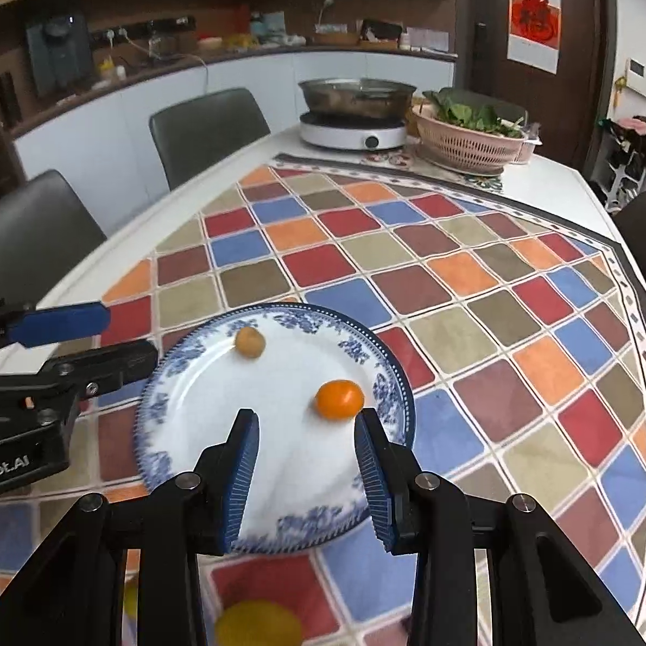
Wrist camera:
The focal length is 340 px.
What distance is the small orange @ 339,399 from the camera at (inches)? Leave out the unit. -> 9.0
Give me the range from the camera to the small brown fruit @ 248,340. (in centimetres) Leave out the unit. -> 28.1
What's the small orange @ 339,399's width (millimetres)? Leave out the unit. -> 34
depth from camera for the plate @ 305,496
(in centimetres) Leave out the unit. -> 20.5
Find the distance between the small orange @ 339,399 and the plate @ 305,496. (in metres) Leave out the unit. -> 0.072
